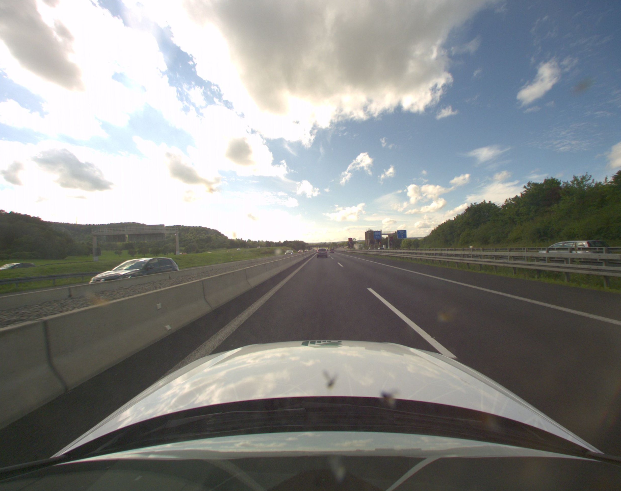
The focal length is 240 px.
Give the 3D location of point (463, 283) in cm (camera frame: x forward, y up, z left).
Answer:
(966, -153, -620)

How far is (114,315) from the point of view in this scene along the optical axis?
3669 mm

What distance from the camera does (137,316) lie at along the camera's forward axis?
402cm

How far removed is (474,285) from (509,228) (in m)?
53.2

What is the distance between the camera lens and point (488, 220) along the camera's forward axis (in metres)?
58.8

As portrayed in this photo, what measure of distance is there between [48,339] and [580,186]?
5677 centimetres

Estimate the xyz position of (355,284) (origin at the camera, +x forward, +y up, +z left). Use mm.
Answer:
(10346, -1654, -1940)

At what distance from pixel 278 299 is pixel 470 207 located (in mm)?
72890

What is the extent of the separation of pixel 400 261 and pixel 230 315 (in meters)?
24.3

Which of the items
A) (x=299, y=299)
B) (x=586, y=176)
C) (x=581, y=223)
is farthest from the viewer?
(x=586, y=176)

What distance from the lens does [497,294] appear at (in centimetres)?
743

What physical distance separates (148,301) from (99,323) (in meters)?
1.02

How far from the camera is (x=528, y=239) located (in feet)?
131

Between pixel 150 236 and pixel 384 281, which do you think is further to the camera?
pixel 150 236

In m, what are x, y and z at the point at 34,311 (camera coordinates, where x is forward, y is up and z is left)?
(4.10, -1.05, 4.45)

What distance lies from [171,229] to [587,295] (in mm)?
69935

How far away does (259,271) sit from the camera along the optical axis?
1197 centimetres

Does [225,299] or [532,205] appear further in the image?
[532,205]

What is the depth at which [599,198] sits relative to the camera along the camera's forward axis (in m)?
31.5

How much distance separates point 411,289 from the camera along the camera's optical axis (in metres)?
8.61

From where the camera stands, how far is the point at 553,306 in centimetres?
584

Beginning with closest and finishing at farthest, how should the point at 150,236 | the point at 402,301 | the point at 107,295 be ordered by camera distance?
the point at 107,295 → the point at 402,301 → the point at 150,236

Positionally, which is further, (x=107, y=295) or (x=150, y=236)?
(x=150, y=236)
